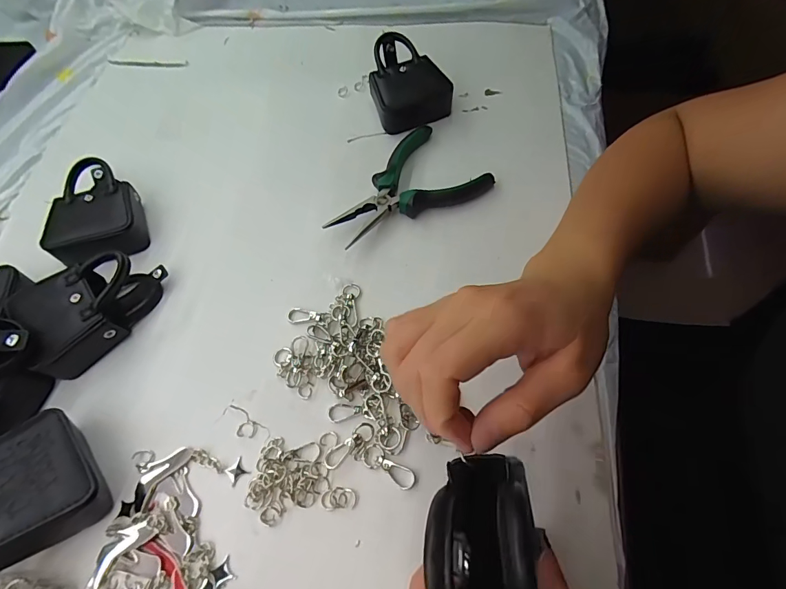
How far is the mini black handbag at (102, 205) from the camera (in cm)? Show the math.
Opposite edges: (39, 240), (150, 240)
Real span: about 10.4 cm
Span in the image = 150 - 39 = 111 px
Focal length: about 400 px
Depth = focal length * real span / span in the image = 400 * 10.4 / 111 = 37.5 cm
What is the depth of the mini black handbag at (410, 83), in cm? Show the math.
Opposite edges: (395, 31), (395, 134)
Real span: about 10.9 cm
Span in the image = 134 - 31 = 103 px
Depth = focal length * real span / span in the image = 400 * 10.9 / 103 = 42.3 cm
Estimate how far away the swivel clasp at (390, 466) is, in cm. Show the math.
Opposite edges: (360, 448), (414, 484)
Real span: about 4.5 cm
Span in the image = sqrt((414 - 360)^2 + (484 - 448)^2) = 65 px
Depth = focal length * real span / span in the image = 400 * 4.5 / 65 = 27.7 cm
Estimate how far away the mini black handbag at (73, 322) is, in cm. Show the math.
Opposite edges: (33, 370), (160, 265)
Real span: about 13.3 cm
Span in the image = sqrt((160 - 33)^2 + (370 - 265)^2) = 165 px
Depth = focal length * real span / span in the image = 400 * 13.3 / 165 = 32.2 cm
